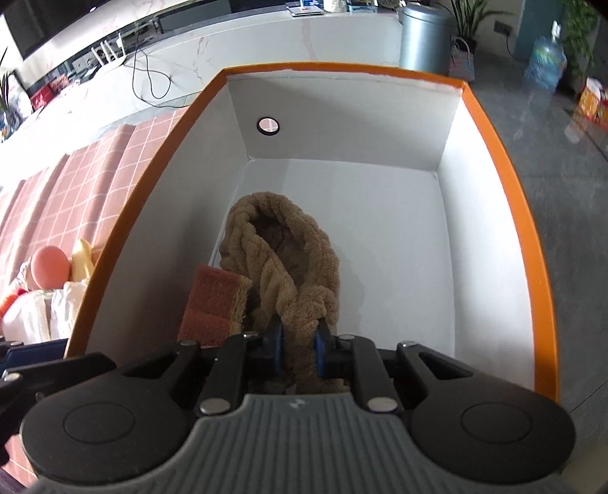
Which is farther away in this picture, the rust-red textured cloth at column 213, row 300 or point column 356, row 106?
Point column 356, row 106
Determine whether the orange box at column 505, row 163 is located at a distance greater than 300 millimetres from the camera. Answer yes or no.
No
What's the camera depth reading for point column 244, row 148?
272 millimetres
